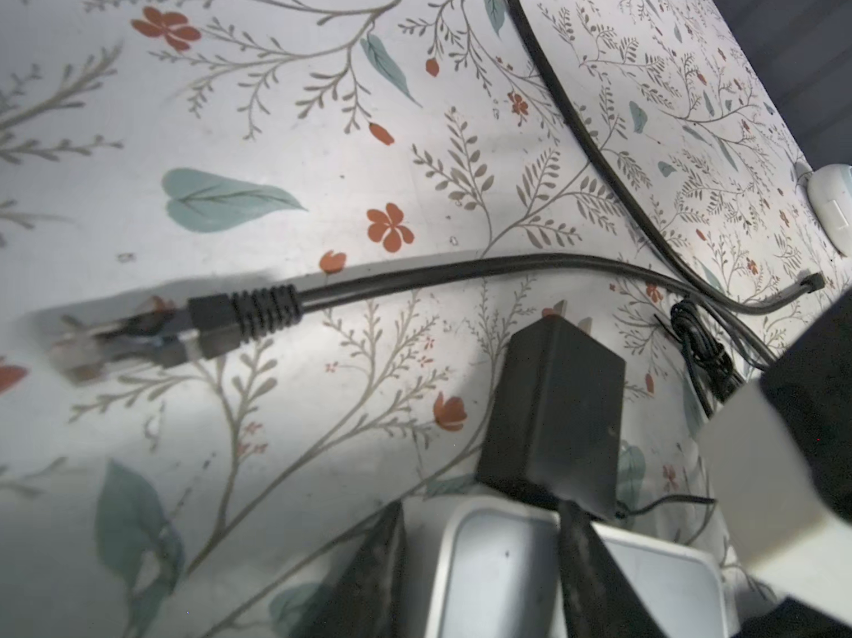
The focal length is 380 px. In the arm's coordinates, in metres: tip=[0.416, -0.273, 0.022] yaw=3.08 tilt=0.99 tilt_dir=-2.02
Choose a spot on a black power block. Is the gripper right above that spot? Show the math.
Black power block: pixel (550, 450)
Spot straight below the gripper: (478, 528)
Gap right in the picture ≈ 0.016 m
Gap up in the picture ≈ 0.017 m
Picture right, in the arm's axes = (cos(yaw), sin(yaw)) = (cos(3.08), sin(3.08)) = (-0.998, 0.062)
Picture up, in the arm's axes = (-sin(yaw), cos(yaw)) = (-0.062, -0.998)
Move = gap right × picture right + gap up × picture up = 0.016 × (-0.998, 0.062) + 0.017 × (-0.062, -0.998) = (-0.017, -0.016) m
Goal = tip + move = (0.416, -0.273) + (-0.017, -0.016) = (0.399, -0.289) m
Length of the move = √((-0.017)² + (-0.016)²) = 0.023 m
Lined up (within 0.02 m)? 0.023 ≥ 0.02, so no
